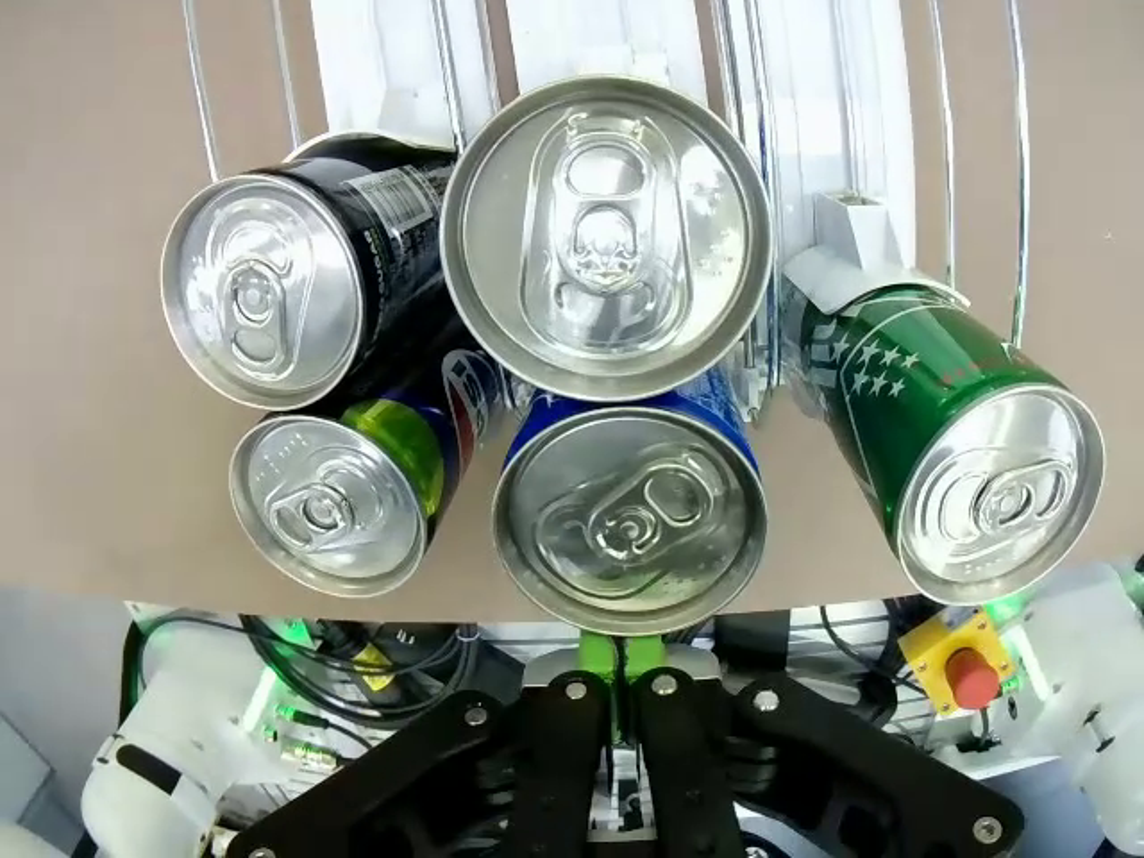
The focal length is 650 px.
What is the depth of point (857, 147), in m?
0.20
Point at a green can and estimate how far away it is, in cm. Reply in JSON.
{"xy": [975, 454], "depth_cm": 10.4}
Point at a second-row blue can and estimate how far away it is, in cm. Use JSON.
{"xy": [630, 508], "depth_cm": 11.8}
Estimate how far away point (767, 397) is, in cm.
25.3
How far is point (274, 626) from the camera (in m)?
0.54
